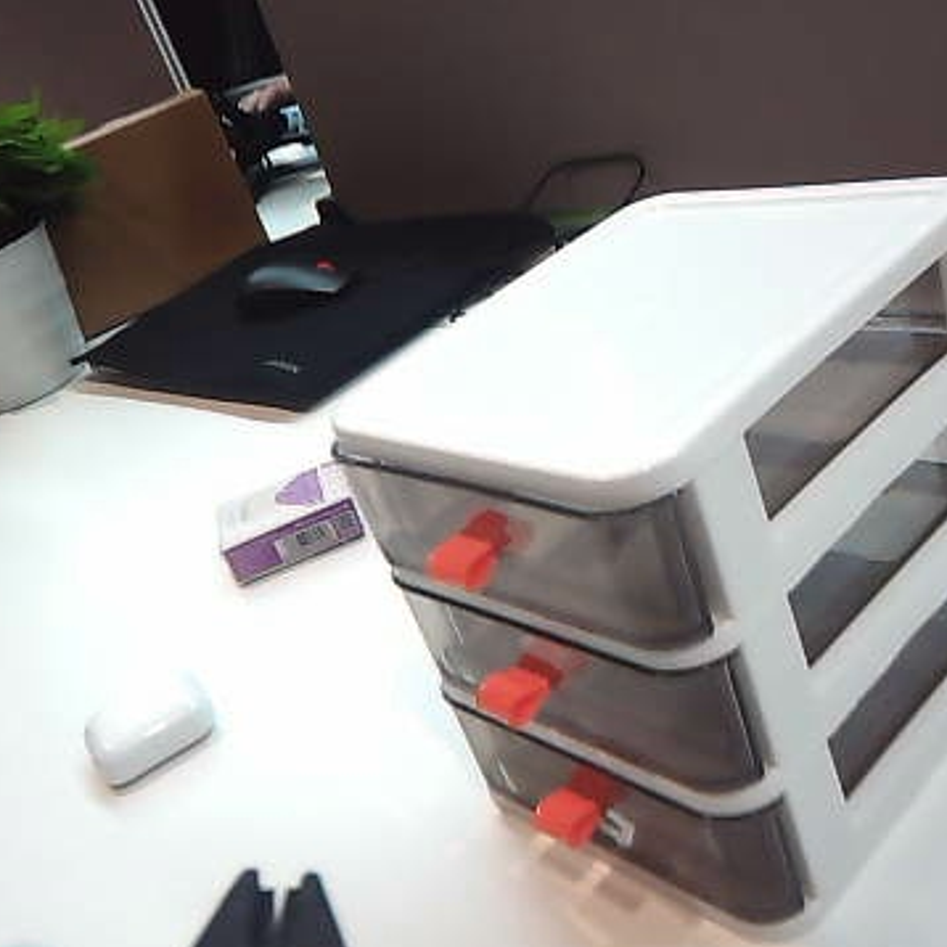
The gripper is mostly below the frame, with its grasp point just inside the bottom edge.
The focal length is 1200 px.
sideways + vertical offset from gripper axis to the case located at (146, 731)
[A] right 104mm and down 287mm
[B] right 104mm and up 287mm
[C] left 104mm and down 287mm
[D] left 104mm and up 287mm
C
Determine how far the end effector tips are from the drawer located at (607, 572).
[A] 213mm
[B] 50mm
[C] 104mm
A
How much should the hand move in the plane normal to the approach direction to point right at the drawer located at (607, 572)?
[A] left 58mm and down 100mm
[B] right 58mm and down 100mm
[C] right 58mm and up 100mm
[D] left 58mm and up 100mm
B
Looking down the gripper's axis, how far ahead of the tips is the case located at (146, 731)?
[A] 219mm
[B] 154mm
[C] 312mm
C
